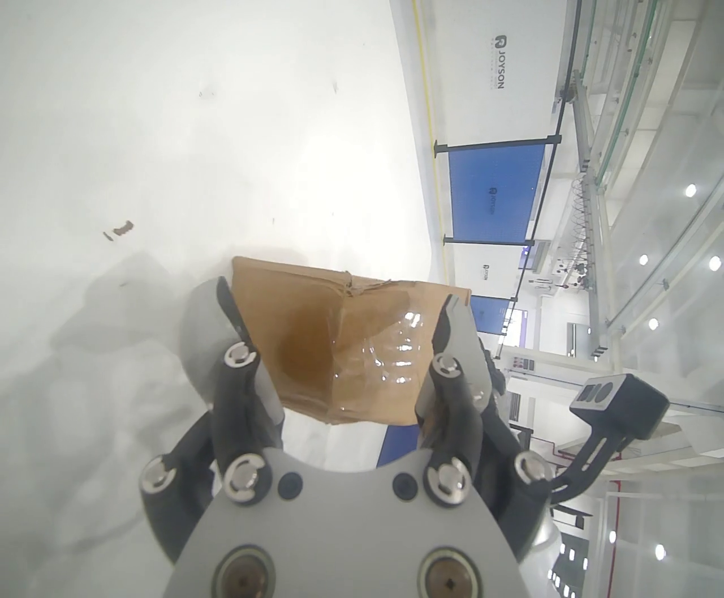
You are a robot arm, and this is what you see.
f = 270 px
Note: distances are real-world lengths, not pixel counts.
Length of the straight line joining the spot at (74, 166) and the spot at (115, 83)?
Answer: 3.8 centimetres
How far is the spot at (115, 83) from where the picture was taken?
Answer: 9.9 centimetres
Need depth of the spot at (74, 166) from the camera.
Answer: 9.3 centimetres
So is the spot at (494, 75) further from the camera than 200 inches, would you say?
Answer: no
